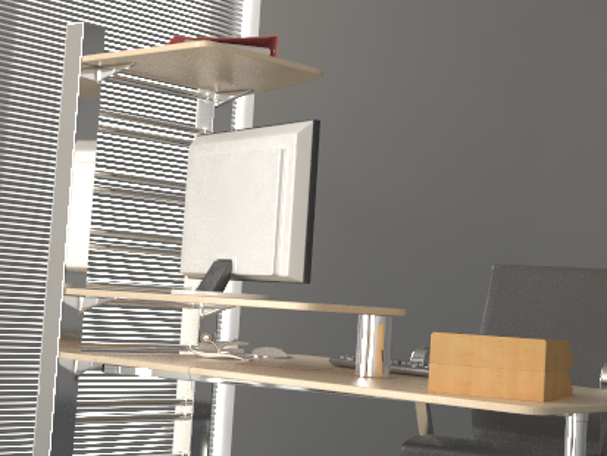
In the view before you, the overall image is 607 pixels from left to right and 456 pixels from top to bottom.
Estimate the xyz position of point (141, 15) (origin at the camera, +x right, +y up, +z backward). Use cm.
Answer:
(-58, 76, -465)

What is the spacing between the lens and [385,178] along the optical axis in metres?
5.55

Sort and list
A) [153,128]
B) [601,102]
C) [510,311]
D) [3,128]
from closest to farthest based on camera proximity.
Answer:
[510,311] → [3,128] → [153,128] → [601,102]

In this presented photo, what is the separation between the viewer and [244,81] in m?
3.42

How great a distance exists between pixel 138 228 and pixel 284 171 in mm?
1750

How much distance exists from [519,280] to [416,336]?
5.79ft

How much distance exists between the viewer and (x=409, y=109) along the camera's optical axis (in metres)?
5.67

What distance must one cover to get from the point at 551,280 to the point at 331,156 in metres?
1.56

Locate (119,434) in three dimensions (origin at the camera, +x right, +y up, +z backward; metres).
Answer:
(-0.64, -0.72, -4.59)

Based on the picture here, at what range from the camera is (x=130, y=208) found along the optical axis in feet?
15.2

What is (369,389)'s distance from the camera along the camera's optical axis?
2563mm

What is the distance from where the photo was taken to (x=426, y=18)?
5763 millimetres

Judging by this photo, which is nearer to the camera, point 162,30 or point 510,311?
point 510,311

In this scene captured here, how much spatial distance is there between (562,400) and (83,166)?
4.61 feet

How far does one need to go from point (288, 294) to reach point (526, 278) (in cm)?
136

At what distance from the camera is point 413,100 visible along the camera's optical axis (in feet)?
18.7

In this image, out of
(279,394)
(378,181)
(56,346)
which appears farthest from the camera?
(378,181)

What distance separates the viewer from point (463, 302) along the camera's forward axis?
598cm

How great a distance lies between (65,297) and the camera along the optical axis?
327 cm

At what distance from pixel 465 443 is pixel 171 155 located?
178 centimetres

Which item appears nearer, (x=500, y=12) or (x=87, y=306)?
(x=87, y=306)

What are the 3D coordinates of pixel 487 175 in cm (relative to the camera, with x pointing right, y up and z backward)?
(86, 25, -611)

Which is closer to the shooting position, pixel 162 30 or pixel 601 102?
pixel 162 30
